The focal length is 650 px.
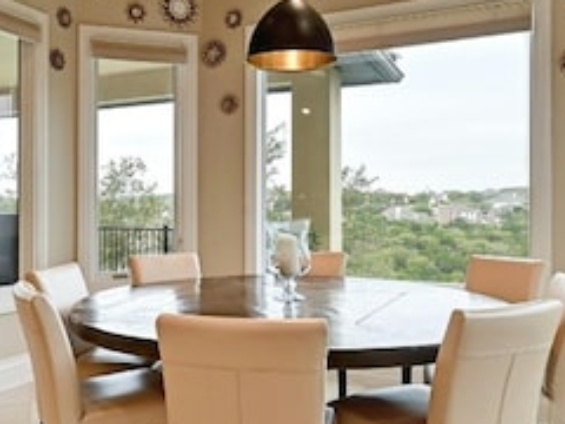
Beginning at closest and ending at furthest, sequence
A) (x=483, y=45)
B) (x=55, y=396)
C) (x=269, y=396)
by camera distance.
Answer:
1. (x=269, y=396)
2. (x=55, y=396)
3. (x=483, y=45)

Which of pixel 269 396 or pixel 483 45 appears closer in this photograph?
pixel 269 396

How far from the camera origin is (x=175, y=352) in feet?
5.21

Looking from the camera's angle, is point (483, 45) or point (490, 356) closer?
point (490, 356)

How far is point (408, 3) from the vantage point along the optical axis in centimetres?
413

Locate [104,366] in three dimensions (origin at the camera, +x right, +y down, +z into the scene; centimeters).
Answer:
(-74, 63, 260)

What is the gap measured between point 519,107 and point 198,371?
10.1ft

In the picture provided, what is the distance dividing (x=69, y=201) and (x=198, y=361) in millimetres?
3046

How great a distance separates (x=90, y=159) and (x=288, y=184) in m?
1.39

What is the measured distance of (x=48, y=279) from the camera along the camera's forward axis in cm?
257

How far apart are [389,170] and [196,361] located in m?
3.09

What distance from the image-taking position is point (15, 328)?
3.91 metres

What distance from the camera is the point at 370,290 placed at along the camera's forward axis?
2796 mm

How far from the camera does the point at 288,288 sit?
2732 millimetres

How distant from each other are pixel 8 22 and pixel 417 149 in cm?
271

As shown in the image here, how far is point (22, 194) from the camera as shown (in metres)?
4.01

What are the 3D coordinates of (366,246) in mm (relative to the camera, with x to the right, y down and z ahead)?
(547, 232, 4516)

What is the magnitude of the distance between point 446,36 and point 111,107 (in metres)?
2.28

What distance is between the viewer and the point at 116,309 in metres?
2.28

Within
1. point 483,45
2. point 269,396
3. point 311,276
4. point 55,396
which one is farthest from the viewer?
point 483,45

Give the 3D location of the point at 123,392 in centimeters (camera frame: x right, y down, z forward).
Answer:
(-55, 61, 216)

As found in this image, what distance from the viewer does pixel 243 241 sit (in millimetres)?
4569
